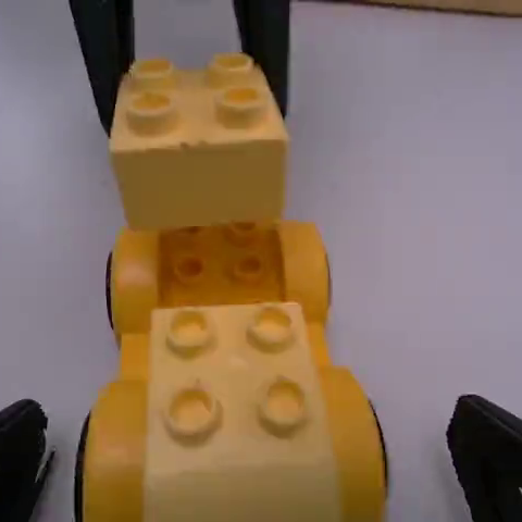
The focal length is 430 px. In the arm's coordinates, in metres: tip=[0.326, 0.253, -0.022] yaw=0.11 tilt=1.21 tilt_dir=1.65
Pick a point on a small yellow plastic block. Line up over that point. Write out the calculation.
Small yellow plastic block: at (198, 136)
Spot straight below the gripper: (250, 422)
Error right in the picture: about -0.013 m
Error up in the picture: about 0.029 m
Picture right, in the arm's axes = (cos(yaw), sin(yaw)) = (cos(0.11), sin(0.11)) = (0.994, 0.110)
Picture up, in the arm's axes = (-sin(yaw), cos(yaw)) = (-0.110, 0.994)
Move = error right * picture right + error up * picture up = -0.013 * (0.994, 0.110) + 0.029 * (-0.110, 0.994) = (-0.016, 0.027) m
New position = tip + move = (0.326, 0.253) + (-0.016, 0.027) = (0.310, 0.280) m
Length of the move = sqrt((-0.016)^2 + 0.027^2) = 0.031 m
Already lined up (within 0.02 m)? 0.031 >= 0.02, so no
